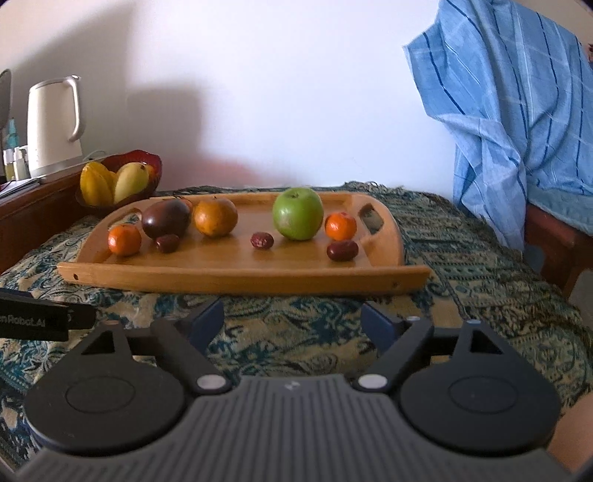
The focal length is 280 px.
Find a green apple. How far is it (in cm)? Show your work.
Location: (297, 211)
Edges: (297, 187), (297, 240)
Size in pixels = 240 - 187 = 53 px
Real size: about 5.9 cm
Distance from the camera = focal length * real size / size in pixels = 280 * 5.9 / 53 = 31.2 cm
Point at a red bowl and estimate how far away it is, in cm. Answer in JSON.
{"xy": [116, 161], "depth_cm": 58.1}
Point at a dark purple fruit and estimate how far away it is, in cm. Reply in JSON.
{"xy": [169, 216], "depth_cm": 30.6}
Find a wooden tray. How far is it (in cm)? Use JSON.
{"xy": [266, 277], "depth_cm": 21.7}
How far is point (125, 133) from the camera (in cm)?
69.3
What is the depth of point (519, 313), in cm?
19.1
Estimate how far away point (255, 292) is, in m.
0.22
